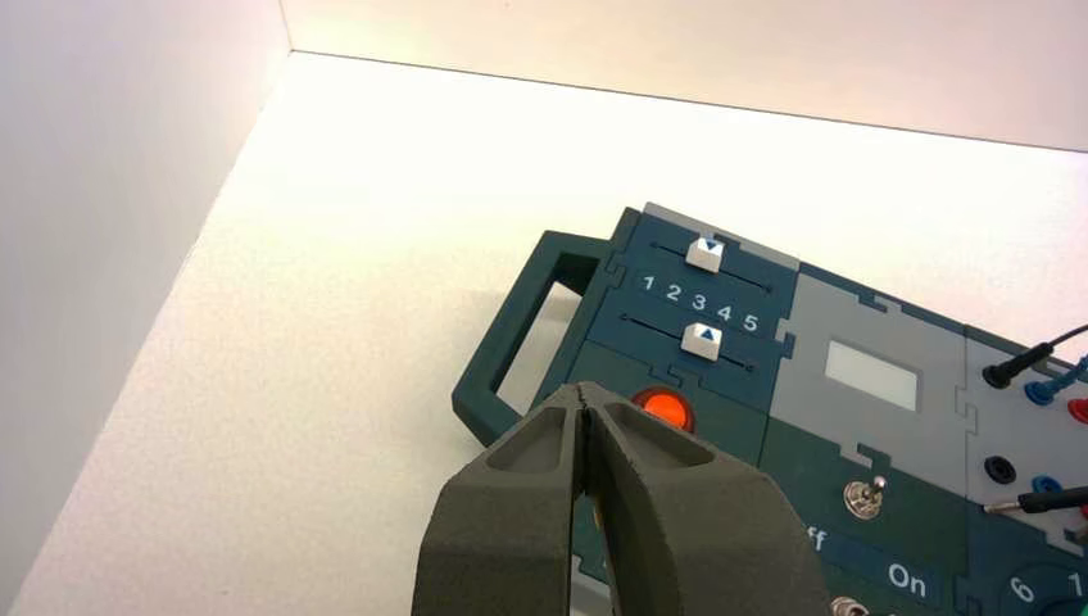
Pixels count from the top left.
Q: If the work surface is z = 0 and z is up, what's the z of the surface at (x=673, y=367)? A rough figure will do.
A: Approximately 79 millimeters
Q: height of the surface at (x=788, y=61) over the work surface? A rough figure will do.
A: Approximately 53 millimeters
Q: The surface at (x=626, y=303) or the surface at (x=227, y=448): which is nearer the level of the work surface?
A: The surface at (x=227, y=448)
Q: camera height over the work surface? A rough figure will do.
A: Approximately 335 millimeters
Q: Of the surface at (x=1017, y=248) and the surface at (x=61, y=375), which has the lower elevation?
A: The surface at (x=1017, y=248)
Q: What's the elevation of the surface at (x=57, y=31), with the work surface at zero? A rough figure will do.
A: Approximately 153 millimeters
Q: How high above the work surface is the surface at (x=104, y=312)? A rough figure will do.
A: Approximately 38 millimeters
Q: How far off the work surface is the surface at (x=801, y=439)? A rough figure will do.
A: Approximately 77 millimeters
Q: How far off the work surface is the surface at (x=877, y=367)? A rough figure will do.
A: Approximately 75 millimeters
